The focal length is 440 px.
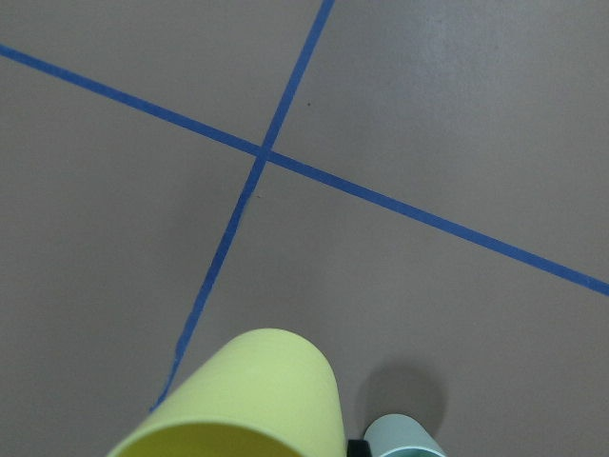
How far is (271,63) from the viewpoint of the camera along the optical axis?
0.38m

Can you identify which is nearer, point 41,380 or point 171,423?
point 171,423

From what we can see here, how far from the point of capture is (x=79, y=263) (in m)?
0.39

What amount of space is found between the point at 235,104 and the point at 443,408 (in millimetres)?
320

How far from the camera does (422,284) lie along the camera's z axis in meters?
0.38

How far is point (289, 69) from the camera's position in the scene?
38.3cm

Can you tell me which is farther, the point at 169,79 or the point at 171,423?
the point at 169,79

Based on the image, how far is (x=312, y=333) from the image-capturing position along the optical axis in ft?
1.26

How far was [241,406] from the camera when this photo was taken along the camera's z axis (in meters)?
0.11

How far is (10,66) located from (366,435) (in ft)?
1.47

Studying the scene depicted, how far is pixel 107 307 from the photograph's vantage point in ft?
1.29

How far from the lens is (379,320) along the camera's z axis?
380mm

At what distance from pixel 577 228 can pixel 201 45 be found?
14.19 inches

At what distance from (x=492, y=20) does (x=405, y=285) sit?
0.24 m

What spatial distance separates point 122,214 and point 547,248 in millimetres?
371

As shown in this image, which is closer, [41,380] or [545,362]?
[545,362]

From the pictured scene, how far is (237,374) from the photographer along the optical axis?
12.8 cm

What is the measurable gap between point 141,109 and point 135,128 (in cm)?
1.7

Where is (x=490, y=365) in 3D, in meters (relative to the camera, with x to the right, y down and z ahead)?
(0.159, 0.118, 0.376)

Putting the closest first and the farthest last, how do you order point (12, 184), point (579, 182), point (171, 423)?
1. point (171, 423)
2. point (579, 182)
3. point (12, 184)

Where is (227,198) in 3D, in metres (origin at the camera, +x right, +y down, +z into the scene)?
(-0.067, -0.025, 0.386)

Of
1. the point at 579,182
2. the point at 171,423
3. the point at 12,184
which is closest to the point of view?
the point at 171,423

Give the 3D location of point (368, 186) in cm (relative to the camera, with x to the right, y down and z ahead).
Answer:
(5.5, -3.5, 38.0)
